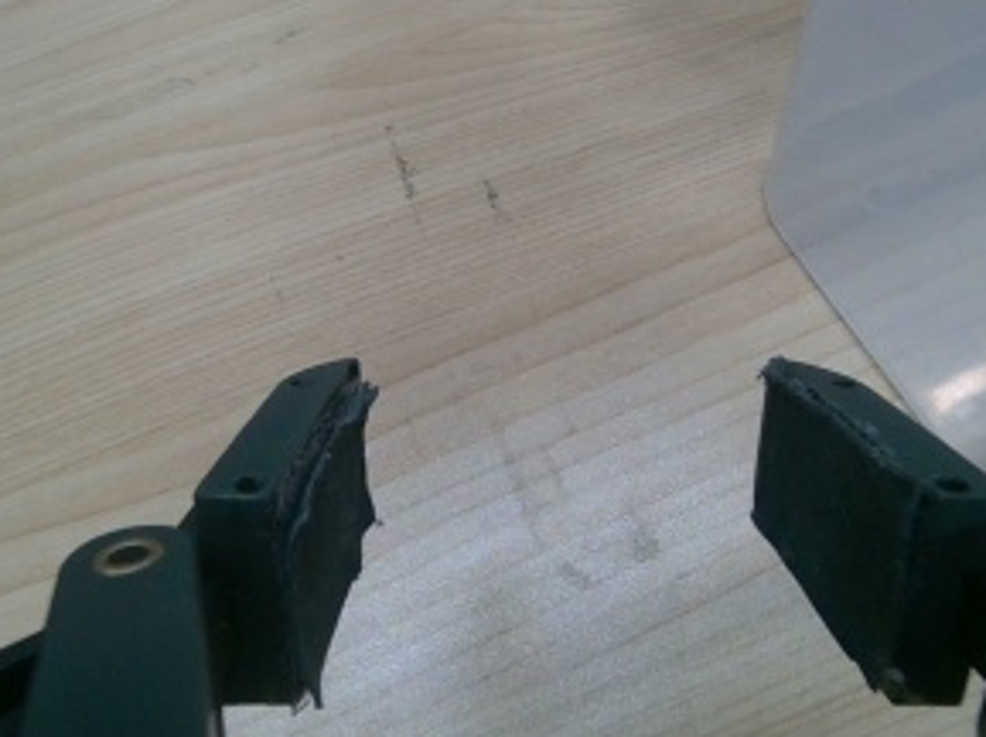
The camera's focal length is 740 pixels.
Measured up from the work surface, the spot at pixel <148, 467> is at 0 cm.
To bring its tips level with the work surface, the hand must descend 6 cm.
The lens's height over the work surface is 16 cm.
